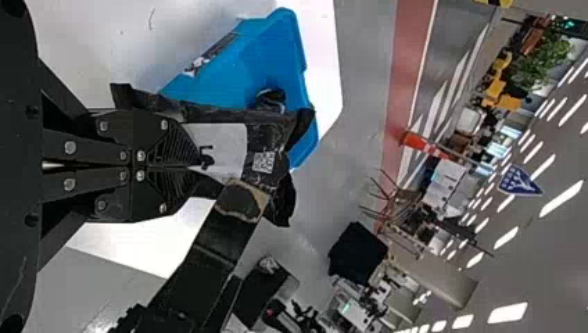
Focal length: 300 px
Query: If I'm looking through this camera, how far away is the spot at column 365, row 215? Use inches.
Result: 205.3
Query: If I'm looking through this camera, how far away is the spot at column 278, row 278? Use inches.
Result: 94.4
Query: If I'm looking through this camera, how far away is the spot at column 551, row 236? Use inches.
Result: 163.2
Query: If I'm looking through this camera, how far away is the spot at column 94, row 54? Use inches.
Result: 12.3
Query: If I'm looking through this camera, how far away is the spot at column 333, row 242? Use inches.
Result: 182.0
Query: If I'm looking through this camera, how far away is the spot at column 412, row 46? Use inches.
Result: 127.1
